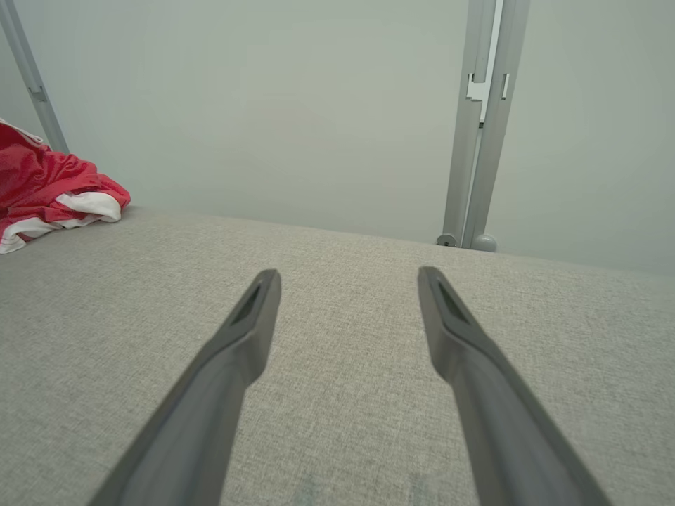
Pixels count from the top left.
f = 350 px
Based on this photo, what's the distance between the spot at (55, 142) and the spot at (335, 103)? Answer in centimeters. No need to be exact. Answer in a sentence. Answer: The straight-line distance between the spot at (55, 142) and the spot at (335, 103) is 79 centimetres.
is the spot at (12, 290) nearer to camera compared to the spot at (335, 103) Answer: yes
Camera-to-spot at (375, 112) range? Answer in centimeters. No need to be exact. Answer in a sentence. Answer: The camera is separated from the spot at (375, 112) by 58 centimetres.
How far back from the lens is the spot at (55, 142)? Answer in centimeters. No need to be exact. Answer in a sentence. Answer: The spot at (55, 142) is at a depth of 88 centimetres.
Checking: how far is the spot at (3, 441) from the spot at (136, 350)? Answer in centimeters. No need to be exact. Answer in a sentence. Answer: The distance of the spot at (3, 441) from the spot at (136, 350) is about 8 centimetres.
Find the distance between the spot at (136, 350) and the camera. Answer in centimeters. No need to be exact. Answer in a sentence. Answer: Measured from the camera, the spot at (136, 350) is 23 centimetres away.
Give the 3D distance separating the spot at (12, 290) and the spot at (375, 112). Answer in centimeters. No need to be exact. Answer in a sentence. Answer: The distance of the spot at (12, 290) from the spot at (375, 112) is about 53 centimetres.
